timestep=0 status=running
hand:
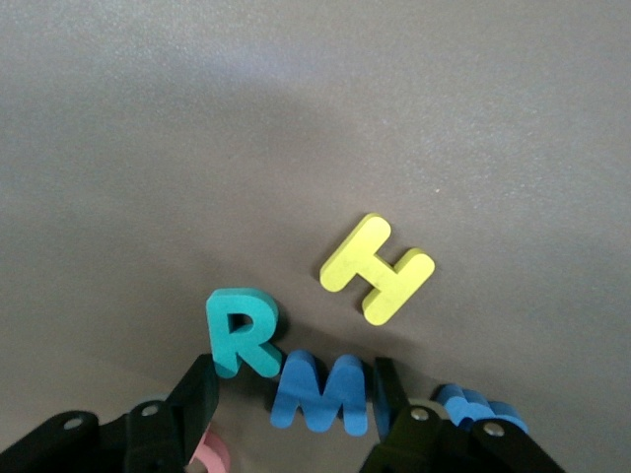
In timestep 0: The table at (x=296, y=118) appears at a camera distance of 5.0 in.
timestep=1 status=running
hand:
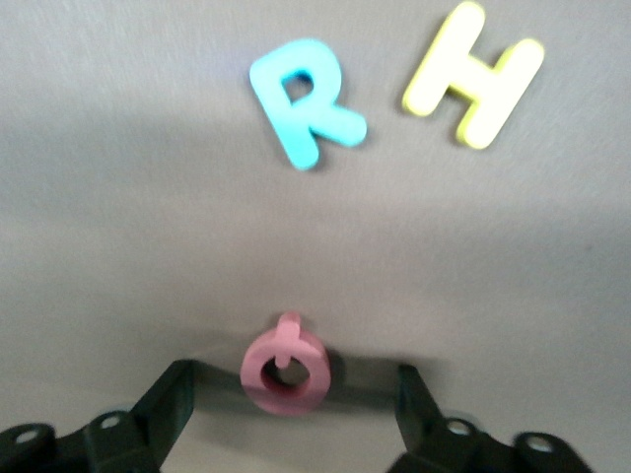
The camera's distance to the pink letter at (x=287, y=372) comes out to 5.6 in.
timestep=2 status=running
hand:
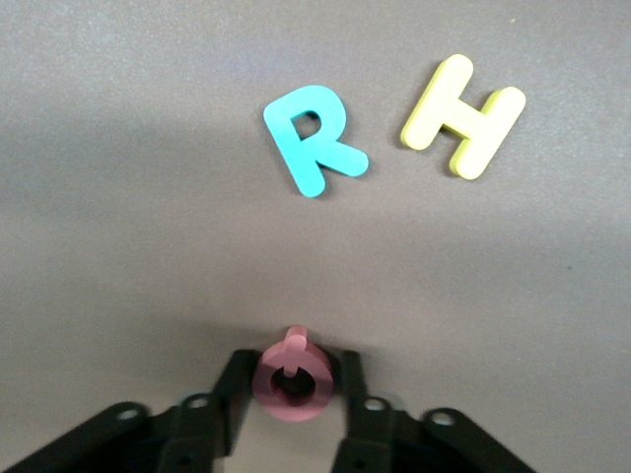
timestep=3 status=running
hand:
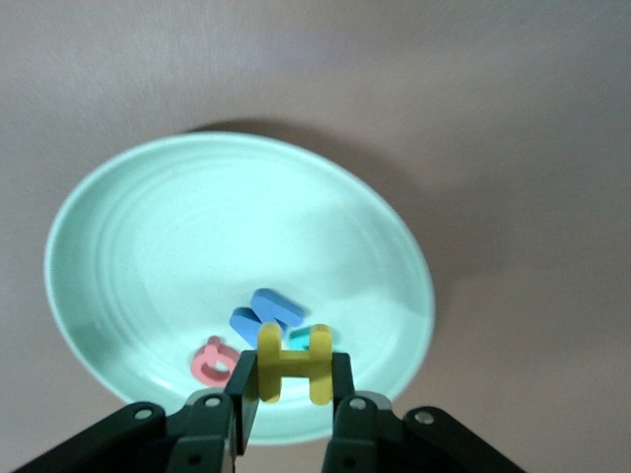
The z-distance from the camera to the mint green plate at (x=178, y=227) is 7.9 in.
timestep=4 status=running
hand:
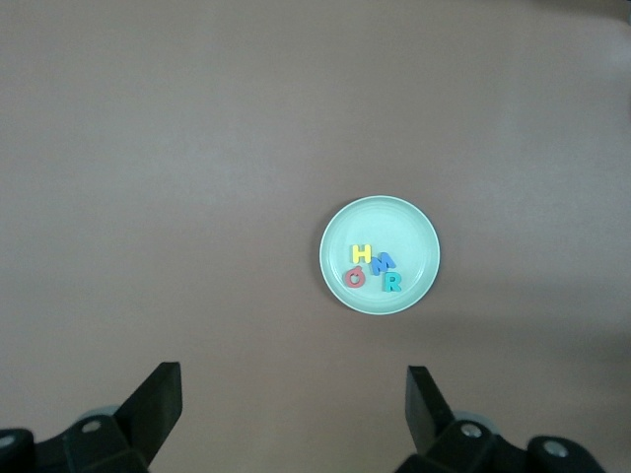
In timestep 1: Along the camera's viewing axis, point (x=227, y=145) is 4.8 in out.
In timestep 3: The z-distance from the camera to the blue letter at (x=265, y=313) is 8.4 in.
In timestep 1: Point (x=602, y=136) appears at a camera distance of 4.7 in.
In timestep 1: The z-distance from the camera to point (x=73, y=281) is 5.3 in.
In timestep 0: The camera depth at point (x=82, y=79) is 5.0 in.
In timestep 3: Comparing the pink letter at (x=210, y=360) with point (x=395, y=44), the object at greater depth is the pink letter at (x=210, y=360).
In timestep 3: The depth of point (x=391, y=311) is 8.3 in.
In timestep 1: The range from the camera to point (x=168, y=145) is 4.8 in.
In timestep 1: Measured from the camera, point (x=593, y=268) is 5.2 in away.
